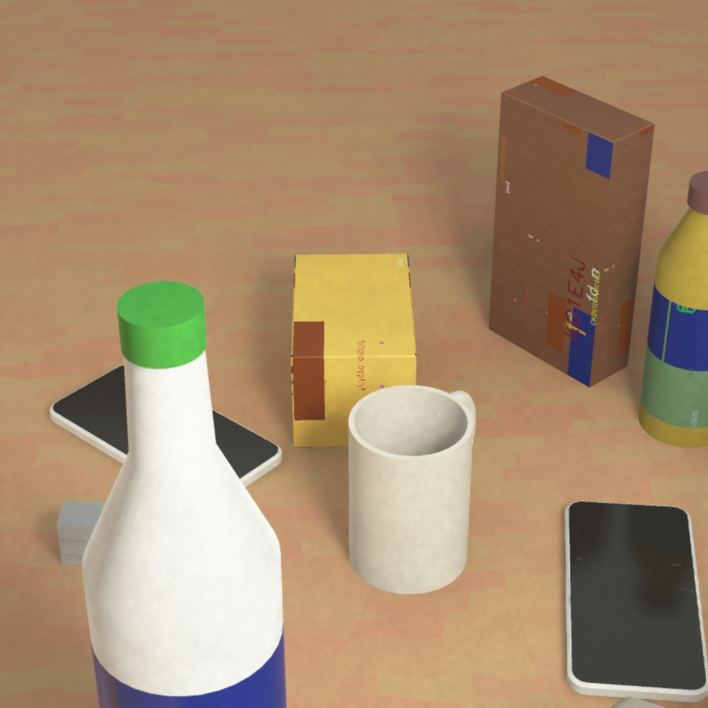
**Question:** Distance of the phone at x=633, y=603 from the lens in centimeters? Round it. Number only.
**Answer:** 85

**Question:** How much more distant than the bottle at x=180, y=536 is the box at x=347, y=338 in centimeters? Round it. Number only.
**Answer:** 38

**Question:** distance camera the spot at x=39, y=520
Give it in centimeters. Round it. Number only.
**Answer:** 92

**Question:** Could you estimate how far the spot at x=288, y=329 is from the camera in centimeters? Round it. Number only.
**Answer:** 109

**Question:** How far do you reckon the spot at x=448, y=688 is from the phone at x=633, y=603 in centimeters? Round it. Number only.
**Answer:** 11

